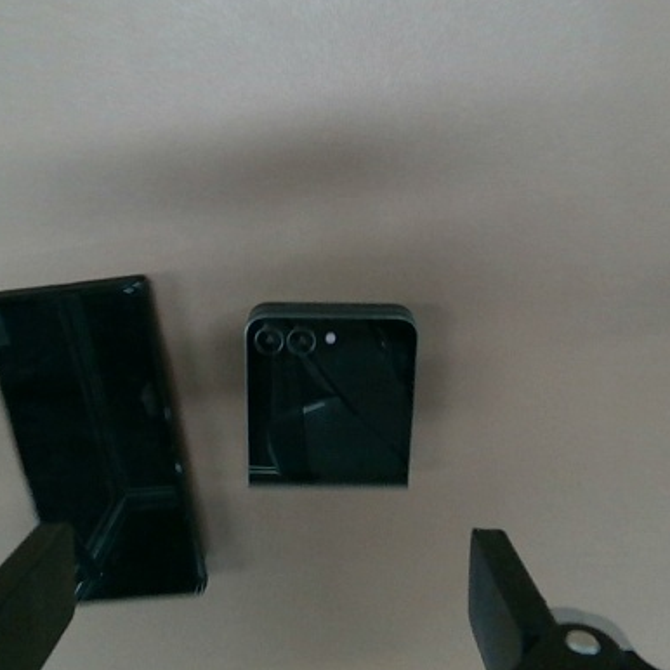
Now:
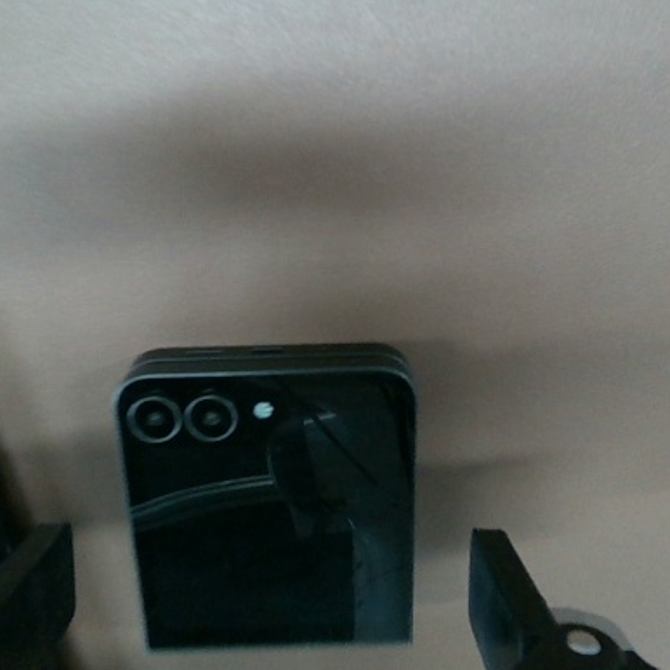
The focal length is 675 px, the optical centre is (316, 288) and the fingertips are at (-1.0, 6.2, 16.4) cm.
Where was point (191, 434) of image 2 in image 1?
[289, 350]
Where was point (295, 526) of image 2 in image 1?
[345, 402]
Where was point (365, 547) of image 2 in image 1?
[382, 423]
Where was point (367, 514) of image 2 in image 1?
[385, 403]
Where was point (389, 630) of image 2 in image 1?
[394, 478]
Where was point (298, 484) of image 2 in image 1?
[348, 378]
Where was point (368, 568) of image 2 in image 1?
[383, 436]
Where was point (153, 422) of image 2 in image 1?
[268, 342]
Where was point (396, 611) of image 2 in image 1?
[399, 465]
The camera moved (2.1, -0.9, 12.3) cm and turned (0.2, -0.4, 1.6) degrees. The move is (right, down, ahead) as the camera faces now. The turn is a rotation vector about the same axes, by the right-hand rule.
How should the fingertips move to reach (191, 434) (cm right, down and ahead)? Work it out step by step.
In image 1: (289, 350)
Lens distortion: small
With the camera's turn undone = (289, 350) rotated by (-0.2, 0.4, -1.6) degrees = (295, 353)
Disparity in x = 295 − 191 = 104 px
Pixels from centre = 295 − 316 = -21 px
Depth = (focal length × move right − pixels from centre × move ahead) / disparity = (675 × 2.1 − (-21) × 12.3) / 104 = (1417.5 − (-258.3)) / 104 = 1675.8 / 104 = 16.1 cm
Right of the camera = (x − centre x) × depth / focal length = (191 − 316) × 16.1 / 675 = -3.0 cm
Down from the camera = (y − centre y) × depth / focal length = (434 − 288) × 16.1 / 675 = 3.5 cm
From the fingertips = (right, down, depth) − fingertips = (-3.0, 3.5, 16.1) − (-1.0, 6.2, 16.4) = (-2.0, -2.7, -0.3) cm
Would closing now pinch that exact spot? no
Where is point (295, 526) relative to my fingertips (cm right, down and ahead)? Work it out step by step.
In image 1: (345, 402)
Lens distortion: small
With the camera's turn undone = (345, 402) rotated by (-0.2, 0.4, -1.6) degrees = (353, 404)
Disparity in y = 404 − 526 = -122 px
Pixels from centre = 404 − 288 = 116 px
Depth = (focal length × move down − pixels from centre × move ahead) / disparity = (675 × (-0.9) − 116 × 12.3) / (-122) = (-607.5 − 1426.8) / (-122) = -2034.3 / (-122) = 16.7 cm
Right of the camera = (x − centre x) × depth / focal length = (295 − 316) × 16.7 / 675 = -0.5 cm
Down from the camera = (y − centre y) × depth / focal length = (526 − 288) × 16.7 / 675 = 5.9 cm
From the fingertips = (right, down, depth) − fingertips = (-0.5, 5.9, 16.7) − (-1.0, 6.2, 16.4) = (0.5, -0.3, 0.3) cm
Would closing now pinch that exact spot? yes
